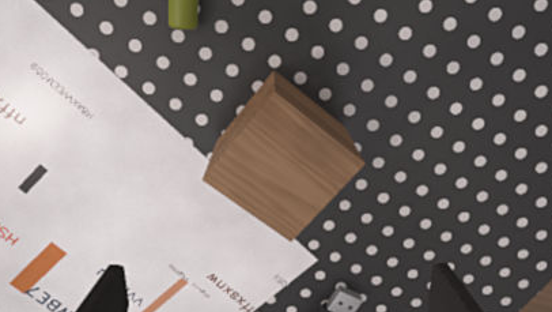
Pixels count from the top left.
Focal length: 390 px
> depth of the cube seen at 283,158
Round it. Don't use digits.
Thirteen centimetres.
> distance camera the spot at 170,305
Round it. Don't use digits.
Twenty centimetres.
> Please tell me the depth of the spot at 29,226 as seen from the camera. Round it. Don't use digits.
Eighteen centimetres.
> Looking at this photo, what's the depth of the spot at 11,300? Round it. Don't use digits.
Nineteen centimetres.
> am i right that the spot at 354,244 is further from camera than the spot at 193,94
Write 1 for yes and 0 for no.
1
